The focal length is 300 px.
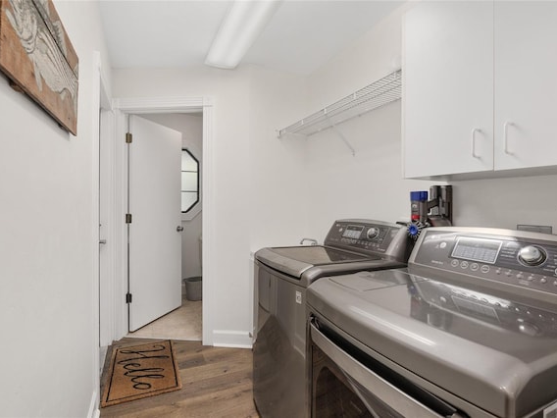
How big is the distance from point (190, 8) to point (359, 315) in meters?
2.05

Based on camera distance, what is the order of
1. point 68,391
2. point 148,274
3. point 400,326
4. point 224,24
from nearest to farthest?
point 400,326 → point 68,391 → point 224,24 → point 148,274

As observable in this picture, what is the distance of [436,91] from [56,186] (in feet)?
4.80

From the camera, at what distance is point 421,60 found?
4.13 feet

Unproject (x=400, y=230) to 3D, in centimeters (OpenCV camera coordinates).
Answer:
(62, 11, 152)

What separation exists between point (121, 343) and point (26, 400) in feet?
6.86

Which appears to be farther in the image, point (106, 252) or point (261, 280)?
point (106, 252)

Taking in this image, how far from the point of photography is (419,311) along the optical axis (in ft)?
2.63

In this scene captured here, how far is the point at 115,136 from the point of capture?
2.66 meters

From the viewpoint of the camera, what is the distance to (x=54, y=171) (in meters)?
1.03

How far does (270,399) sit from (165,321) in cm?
193

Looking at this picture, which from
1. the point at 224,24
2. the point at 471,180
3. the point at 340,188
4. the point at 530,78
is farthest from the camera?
the point at 340,188

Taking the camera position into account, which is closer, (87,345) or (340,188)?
(87,345)

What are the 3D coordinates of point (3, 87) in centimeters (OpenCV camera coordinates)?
(-62, -27, 68)

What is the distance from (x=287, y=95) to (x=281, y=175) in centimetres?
73

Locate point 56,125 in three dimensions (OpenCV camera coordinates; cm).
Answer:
(-78, -29, 106)

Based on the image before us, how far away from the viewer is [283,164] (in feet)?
8.94

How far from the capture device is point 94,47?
5.75 ft

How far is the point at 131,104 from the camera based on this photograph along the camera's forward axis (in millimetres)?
2648

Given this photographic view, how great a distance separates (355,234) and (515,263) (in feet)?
2.88

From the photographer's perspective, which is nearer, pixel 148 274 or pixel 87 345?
pixel 87 345

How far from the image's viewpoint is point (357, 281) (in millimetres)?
1125

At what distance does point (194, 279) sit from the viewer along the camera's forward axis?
3.87 meters
